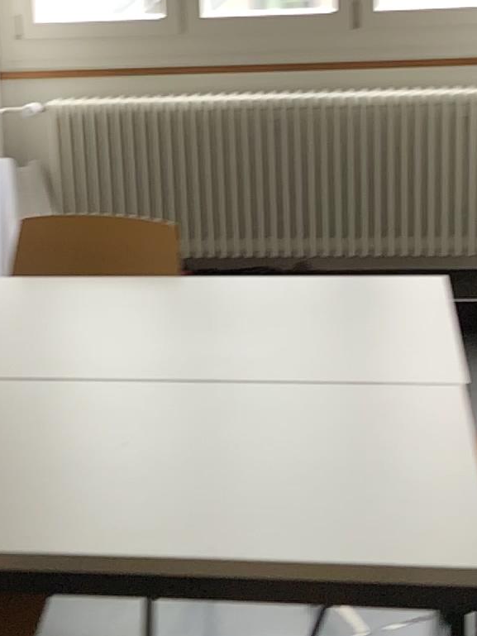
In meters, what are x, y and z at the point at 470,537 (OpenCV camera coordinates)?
(0.31, 0.29, 1.85)

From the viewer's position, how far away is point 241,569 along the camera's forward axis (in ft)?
5.80

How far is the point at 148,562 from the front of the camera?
179 centimetres

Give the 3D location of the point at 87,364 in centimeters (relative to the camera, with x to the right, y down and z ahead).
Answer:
(-28, 9, 246)

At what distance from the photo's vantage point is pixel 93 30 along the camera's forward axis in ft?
15.6

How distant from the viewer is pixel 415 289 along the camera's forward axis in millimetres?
2722

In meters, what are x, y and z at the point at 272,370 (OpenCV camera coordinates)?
(0.06, 0.09, 2.40)

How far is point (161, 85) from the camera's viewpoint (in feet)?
15.5

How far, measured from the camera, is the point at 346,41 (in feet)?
15.5

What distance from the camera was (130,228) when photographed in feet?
10.3

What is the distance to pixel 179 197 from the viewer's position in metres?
4.78

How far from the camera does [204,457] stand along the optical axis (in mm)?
2068
